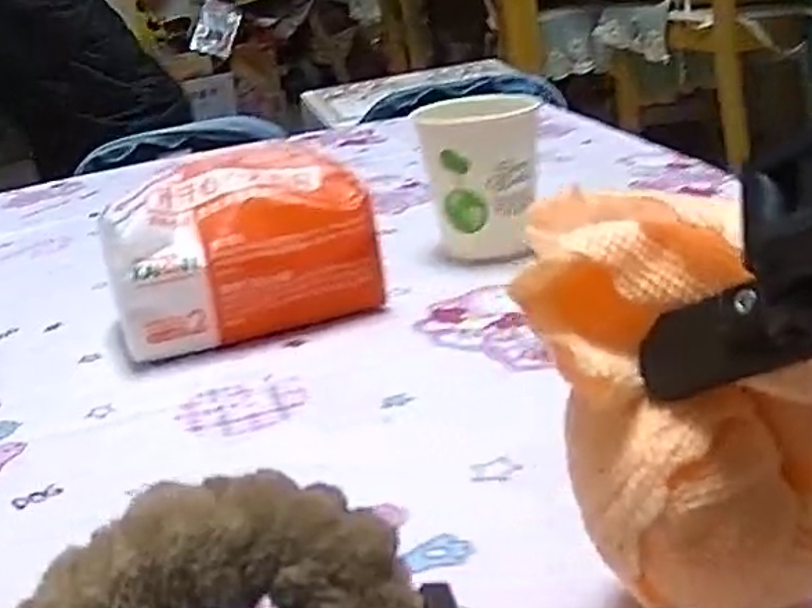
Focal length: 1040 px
Could you estimate the x, y, z coordinates of the orange tissue pack relative to the camera? I'd like them in millimeters, and the axes are x right, y down, z forward.
Answer: (-47, -54, 424)
If the camera's axes are x right, y down, z forward, what are the coordinates of the orange plush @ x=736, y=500 relative to the camera, in millimeters?
Answer: (63, 23, 171)
Give me the signed offset of the paper cup from the camera along each of the axes x right, y down, z forward, in millimeters.
Answer: (52, -105, 476)
